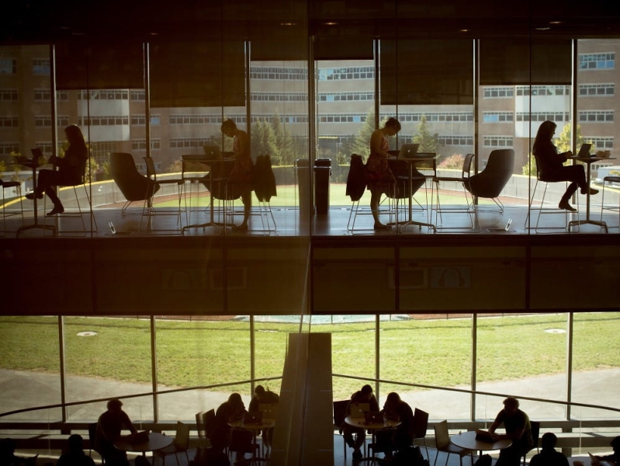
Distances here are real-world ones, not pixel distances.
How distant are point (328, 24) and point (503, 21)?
8.85 ft

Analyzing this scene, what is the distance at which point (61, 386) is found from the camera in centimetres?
37

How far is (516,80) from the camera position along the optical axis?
1202 centimetres

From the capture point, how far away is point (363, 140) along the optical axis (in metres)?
13.2

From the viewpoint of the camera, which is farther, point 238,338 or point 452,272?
point 452,272

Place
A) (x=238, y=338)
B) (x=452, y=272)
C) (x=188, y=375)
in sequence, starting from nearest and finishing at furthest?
(x=188, y=375), (x=238, y=338), (x=452, y=272)

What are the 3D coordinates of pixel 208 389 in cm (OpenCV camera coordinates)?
(-7, 11, 51)

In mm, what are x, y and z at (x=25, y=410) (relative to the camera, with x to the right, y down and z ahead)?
(-130, 81, 337)

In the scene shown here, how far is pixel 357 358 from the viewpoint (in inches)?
921

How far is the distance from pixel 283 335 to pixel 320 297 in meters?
8.19

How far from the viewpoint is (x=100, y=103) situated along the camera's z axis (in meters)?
0.52

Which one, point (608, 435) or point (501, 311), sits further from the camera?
point (608, 435)

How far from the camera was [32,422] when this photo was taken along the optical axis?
0.35m

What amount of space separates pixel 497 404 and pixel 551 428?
95.7 inches

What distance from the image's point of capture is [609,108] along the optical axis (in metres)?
13.6

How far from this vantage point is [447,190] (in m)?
11.6

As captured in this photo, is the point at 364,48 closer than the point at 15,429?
No

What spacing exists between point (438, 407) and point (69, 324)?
19534 millimetres

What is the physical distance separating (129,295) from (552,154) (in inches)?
365

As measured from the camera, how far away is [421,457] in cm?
826

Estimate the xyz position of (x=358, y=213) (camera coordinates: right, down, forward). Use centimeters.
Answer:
(80, -33, 1222)

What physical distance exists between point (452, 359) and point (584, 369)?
3.88m

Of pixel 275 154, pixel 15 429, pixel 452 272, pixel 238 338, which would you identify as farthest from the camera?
pixel 452 272
